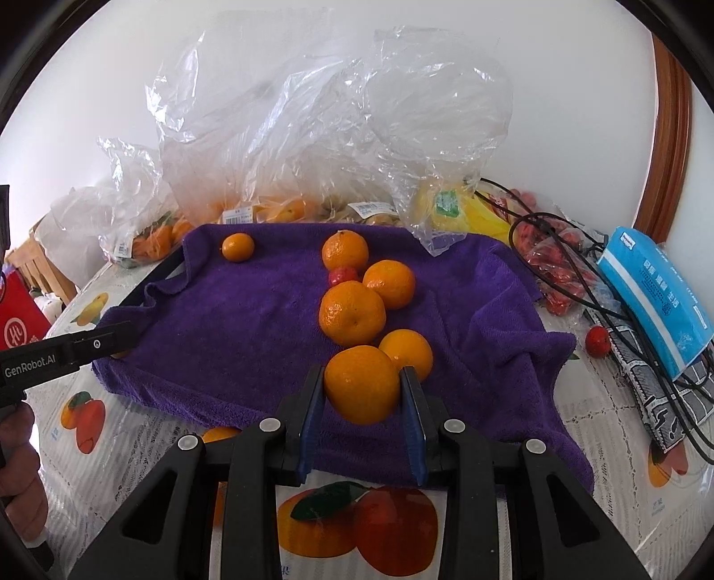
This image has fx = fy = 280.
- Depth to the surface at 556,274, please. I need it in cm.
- Around 20.7cm.
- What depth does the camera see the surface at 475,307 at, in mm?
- Roughly 199mm.
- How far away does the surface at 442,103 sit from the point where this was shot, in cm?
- Depth: 15.5cm.
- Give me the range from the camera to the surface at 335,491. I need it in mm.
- It's about 118mm away.
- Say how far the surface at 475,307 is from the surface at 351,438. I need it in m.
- 0.140m
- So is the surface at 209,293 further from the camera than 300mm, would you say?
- No
